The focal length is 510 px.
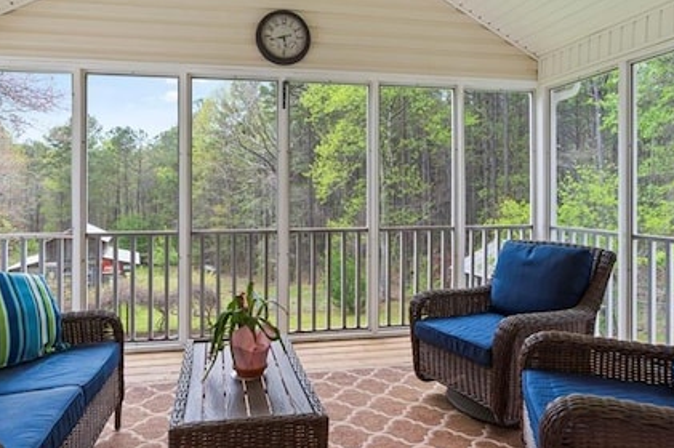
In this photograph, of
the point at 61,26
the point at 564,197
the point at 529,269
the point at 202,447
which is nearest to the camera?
the point at 202,447

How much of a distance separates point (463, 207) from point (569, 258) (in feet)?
5.64

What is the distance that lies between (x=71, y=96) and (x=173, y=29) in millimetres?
974

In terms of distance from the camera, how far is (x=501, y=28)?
4579 millimetres

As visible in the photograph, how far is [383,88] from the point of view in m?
4.54

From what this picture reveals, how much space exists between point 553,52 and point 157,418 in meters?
4.30

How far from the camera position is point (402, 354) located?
13.4ft

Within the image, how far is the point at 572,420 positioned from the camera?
156cm

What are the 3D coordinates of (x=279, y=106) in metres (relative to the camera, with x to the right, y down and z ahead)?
(-0.50, -1.00, 4.29)

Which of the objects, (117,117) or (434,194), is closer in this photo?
(117,117)

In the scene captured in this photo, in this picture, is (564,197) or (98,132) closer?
(98,132)

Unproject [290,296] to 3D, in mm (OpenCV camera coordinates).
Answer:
(-433, 665, 4609)

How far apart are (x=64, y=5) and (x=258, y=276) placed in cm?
265

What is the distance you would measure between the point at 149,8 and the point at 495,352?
3559 mm

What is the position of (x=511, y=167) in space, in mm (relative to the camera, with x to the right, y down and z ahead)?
(1629, -535, 4867)

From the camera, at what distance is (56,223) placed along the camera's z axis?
3.93m

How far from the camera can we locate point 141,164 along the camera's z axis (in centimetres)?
406

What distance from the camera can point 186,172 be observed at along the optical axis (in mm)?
4107

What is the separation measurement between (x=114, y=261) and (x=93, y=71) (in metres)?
1.55

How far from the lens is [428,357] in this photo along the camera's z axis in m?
3.08

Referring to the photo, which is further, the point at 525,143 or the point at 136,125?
the point at 525,143

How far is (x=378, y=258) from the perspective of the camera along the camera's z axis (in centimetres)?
461

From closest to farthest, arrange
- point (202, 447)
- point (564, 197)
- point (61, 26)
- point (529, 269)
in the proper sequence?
1. point (202, 447)
2. point (529, 269)
3. point (61, 26)
4. point (564, 197)
